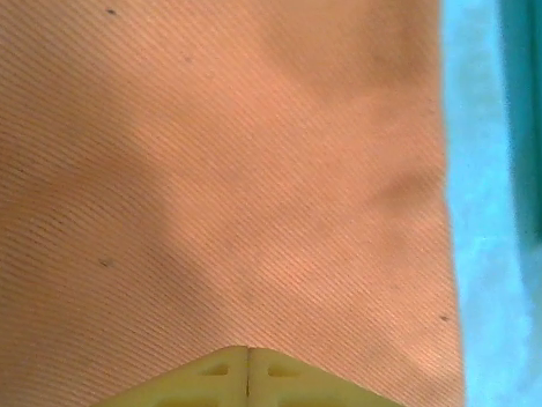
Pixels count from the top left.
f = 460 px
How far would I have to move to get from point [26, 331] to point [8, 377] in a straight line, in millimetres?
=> 10
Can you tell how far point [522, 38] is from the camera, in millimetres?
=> 216
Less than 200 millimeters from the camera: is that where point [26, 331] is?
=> yes
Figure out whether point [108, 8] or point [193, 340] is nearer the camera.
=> point [108, 8]
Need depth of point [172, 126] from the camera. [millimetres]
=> 101
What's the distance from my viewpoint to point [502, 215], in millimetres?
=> 231
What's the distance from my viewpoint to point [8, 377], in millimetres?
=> 89
